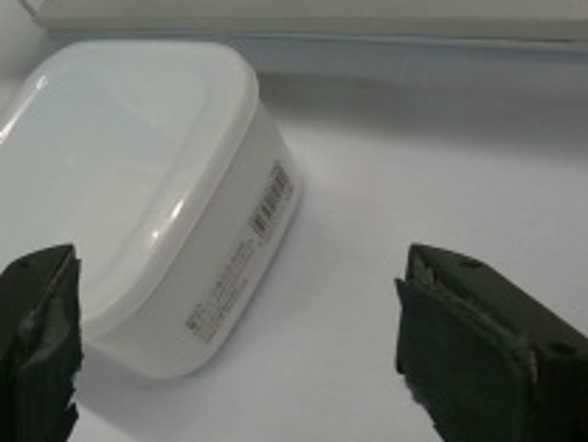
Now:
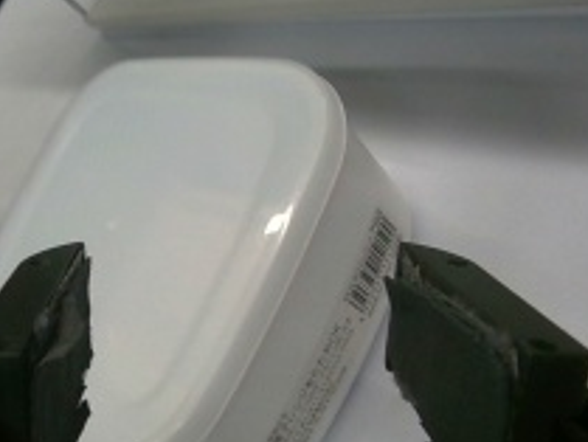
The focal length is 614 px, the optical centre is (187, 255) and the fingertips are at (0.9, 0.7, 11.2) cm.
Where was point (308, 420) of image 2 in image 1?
[216, 316]
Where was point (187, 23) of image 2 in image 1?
[128, 28]
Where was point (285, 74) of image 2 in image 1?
[218, 53]
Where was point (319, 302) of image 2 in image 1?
[228, 225]
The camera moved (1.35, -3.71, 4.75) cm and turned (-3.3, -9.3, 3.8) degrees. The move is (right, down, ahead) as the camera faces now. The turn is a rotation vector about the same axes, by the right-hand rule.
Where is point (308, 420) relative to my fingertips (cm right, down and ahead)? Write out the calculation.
Same point in image 1: (216, 316)
Lens distortion: small
With the camera's turn undone = (216, 316) rotated by (3.3, 9.3, -3.8) degrees = (320, 276)
Parallax in y = 276 - 420 = -144 px
Pixels from centre = 276 - 255 = 21 px
Depth = (focal length * move down - pixels from centre * move ahead) / parallax = (614 * (-3.71) - 21 * 4.75) / (-144) = (-2277.94 - 99.75) / (-144) = -2377.69 / (-144) = 16.5 cm
Right of the camera = (x - centre x) * depth / focal length = (308 - 187) * 16.5 / 614 = 3.3 cm
Down from the camera = (y - centre y) * depth / focal length = (420 - 255) * 16.5 / 614 = 4.4 cm
From the fingertips = (right, down, depth) - fingertips = (3.3, 4.4, 16.5) - (0.9, 0.7, 11.2) = (2.4, 3.7, 5.3) cm
Between the fingers? no
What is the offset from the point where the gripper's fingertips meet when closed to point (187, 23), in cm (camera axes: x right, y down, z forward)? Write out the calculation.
Same point in image 1: (128, 28)
Lens distortion: small
With the camera's turn undone = (128, 28) rotated by (3.3, 9.3, -3.8) degrees = (211, -11)
Parallax in y = -11 - 23 = -34 px
Pixels from centre = -11 - 255 = -266 px
Depth = (focal length * move down - pixels from centre * move ahead) / parallax = (614 * (-3.71) - (-266) * 4.75) / (-34) = (-2277.94 - (-1263.5)) / (-34) = -1014.44 / (-34) = 29.8 cm
Right of the camera = (x - centre x) * depth / focal length = (187 - 187) * 29.8 / 614 = 0.0 cm
Down from the camera = (y - centre y) * depth / focal length = (23 - 255) * 29.8 / 614 = -11.3 cm
From the fingertips = (right, down, depth) - fingertips = (0.0, -11.3, 29.8) - (0.9, 0.7, 11.2) = (-0.9, -12.0, 18.6) cm
Between the fingers? no
